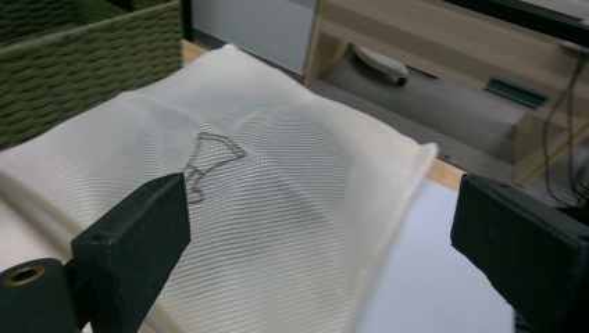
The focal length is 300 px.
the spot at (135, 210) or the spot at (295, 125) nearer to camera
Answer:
spot at (135, 210)
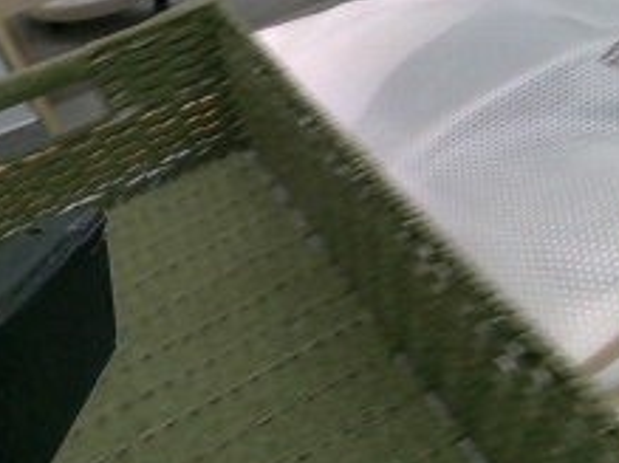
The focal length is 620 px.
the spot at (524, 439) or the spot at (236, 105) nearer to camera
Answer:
spot at (524, 439)
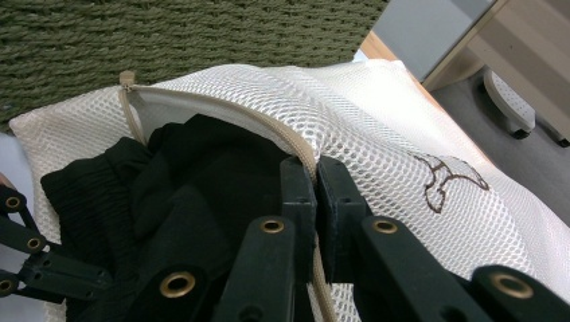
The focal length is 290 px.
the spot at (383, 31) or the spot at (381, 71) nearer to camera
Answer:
spot at (381, 71)
